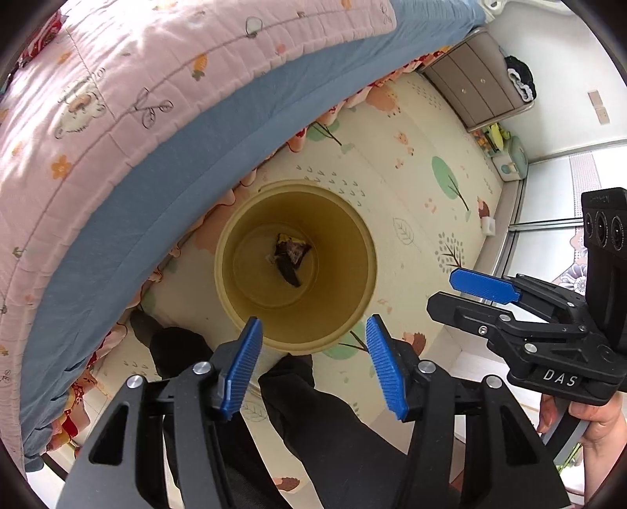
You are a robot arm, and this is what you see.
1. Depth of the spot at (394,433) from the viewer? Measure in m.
Roughly 0.798 m.
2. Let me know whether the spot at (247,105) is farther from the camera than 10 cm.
Yes.
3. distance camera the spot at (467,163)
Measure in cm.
Roughly 94.0 cm.
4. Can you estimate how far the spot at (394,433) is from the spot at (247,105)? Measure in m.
Roughly 1.152 m.
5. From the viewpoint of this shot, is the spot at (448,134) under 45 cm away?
No.
